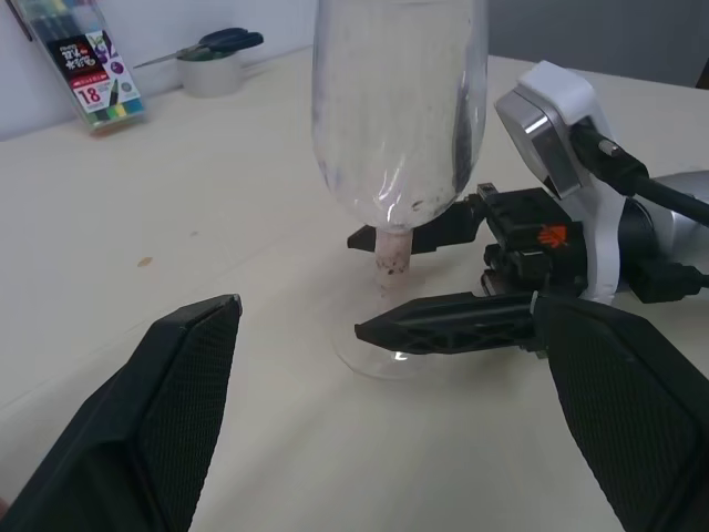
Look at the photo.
Prompt: pixel (636, 184) vs pixel (550, 278), which is further away
Response: pixel (550, 278)

Prompt: distance from camera to pixel (587, 296)? Round it. Say it as you would aloud.
Response: eighteen centimetres

Prompt: How far away from the viewer does pixel (119, 320) sit? Round it. Say it as you would aloud.
Response: twenty-seven centimetres

